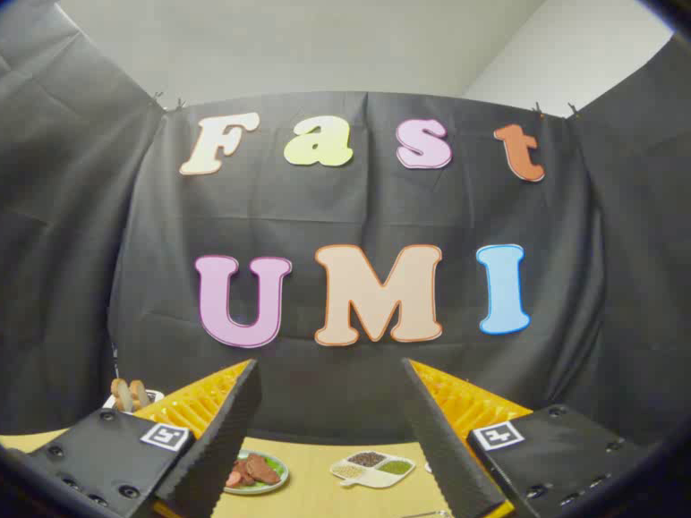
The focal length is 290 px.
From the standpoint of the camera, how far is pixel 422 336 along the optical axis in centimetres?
80.1

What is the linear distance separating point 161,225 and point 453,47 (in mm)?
3171

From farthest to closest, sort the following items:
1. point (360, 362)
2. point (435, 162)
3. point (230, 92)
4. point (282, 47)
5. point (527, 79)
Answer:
point (230, 92)
point (282, 47)
point (527, 79)
point (435, 162)
point (360, 362)

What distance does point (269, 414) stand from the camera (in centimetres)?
75.5

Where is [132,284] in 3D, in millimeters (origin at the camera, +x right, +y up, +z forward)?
(-740, -114, 828)

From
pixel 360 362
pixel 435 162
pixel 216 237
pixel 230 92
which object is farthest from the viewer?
pixel 230 92

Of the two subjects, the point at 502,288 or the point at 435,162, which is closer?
the point at 502,288

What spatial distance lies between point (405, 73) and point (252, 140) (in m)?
2.519

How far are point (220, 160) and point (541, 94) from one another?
2.275 meters

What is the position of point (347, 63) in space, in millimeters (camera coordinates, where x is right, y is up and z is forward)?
(37, 2250, 2318)

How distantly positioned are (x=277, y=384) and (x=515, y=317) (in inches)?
29.91

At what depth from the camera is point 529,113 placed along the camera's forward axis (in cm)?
109.2

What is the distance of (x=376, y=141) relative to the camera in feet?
3.345

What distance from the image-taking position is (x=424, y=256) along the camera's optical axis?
868 mm

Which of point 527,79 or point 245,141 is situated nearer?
point 245,141

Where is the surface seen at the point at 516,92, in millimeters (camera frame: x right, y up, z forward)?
(1504, 1631, 1821)

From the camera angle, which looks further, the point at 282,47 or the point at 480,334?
the point at 282,47

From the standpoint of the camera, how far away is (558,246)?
0.864m

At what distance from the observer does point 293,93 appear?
1112 millimetres

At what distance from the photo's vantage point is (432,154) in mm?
1006

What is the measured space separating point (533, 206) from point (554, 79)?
1.573 metres

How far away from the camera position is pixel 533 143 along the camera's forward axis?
3.338 feet

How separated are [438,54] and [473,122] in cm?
212.6
